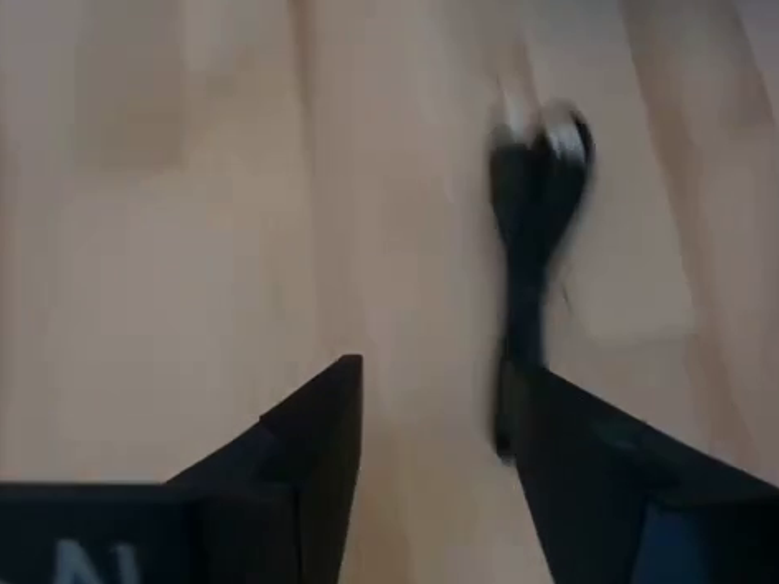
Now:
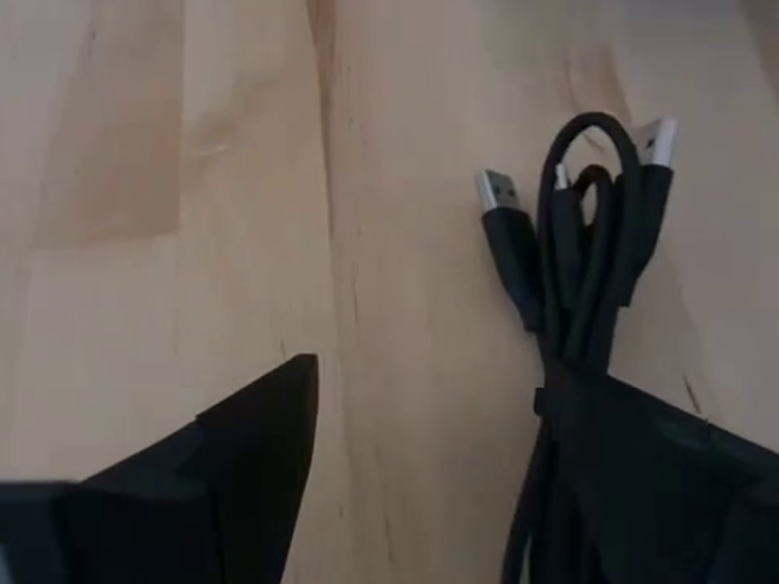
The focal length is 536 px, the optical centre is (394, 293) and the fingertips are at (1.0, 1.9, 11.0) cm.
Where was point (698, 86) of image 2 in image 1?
[588, 72]
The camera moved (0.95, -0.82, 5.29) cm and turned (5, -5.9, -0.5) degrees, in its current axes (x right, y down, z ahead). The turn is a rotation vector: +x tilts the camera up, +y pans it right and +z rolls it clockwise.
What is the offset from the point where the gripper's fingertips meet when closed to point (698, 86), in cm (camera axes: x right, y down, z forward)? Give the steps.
Same point in image 1: (588, 72)
Lens distortion: small
Corrected for the turn = (588, 72) rotated by (-5, 5.9, 0.5) degrees = (647, 119)
Disparity in x = 647 - 698 = -51 px
Pixels from centre = 647 - 394 = 253 px
Depth = (focal length · move right - pixels from centre · move ahead) / disparity = (536 · 0.95 - 253 · 5.29) / (-51) = (509.2 - 1338.37) / (-51) = -829.17 / (-51) = 16.3 cm
Right of the camera ≈ 9.4 cm
Down from the camera ≈ -6.4 cm
Offset = (right, down, depth) - fingertips = (9.4, -6.4, 16.3) - (1.0, 1.9, 11.0) = (8.4, -8.3, 5.3) cm
Would the fingertips close on that exact spot? no
